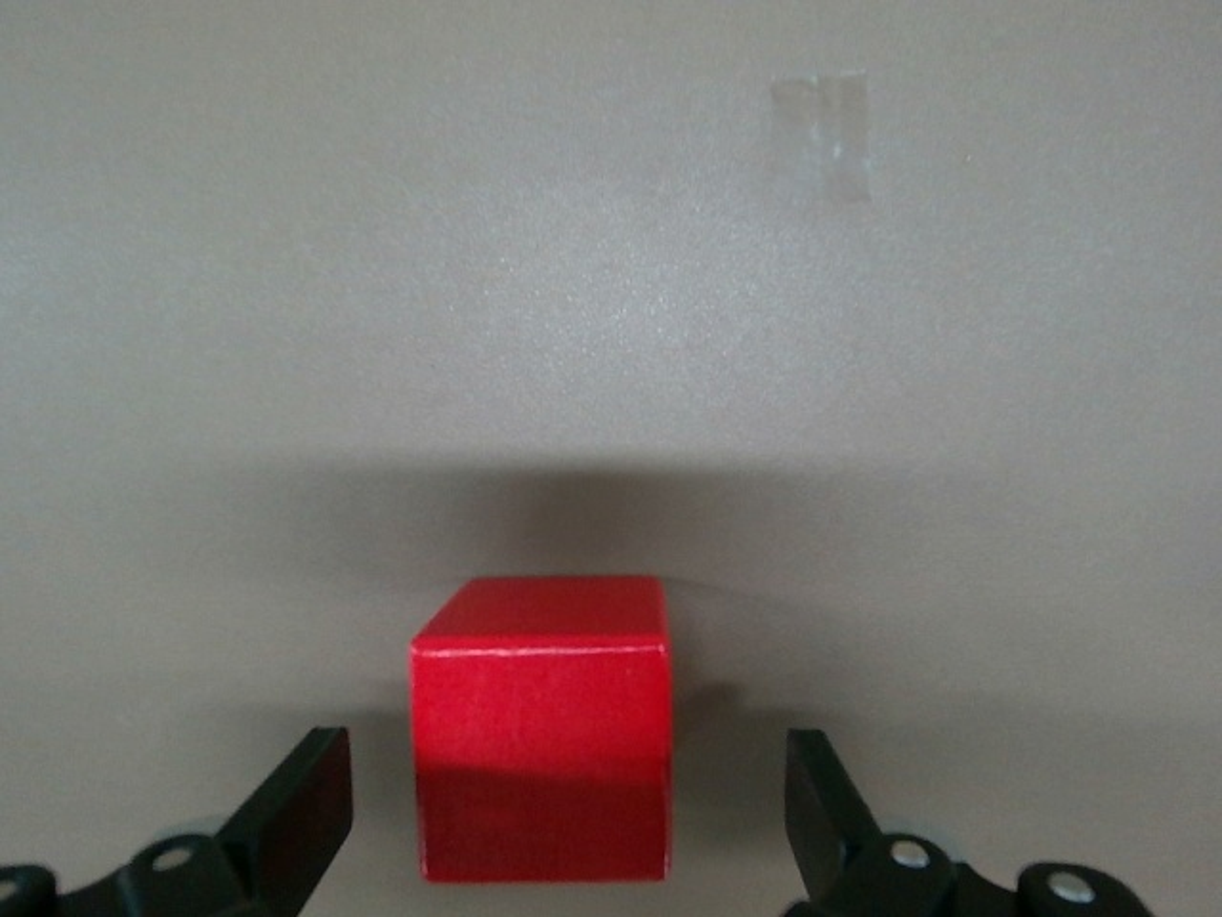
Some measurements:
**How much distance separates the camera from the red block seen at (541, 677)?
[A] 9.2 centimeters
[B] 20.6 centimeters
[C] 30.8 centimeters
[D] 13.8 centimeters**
[D] 13.8 centimeters

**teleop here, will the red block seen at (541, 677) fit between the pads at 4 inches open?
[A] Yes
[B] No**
[A] Yes

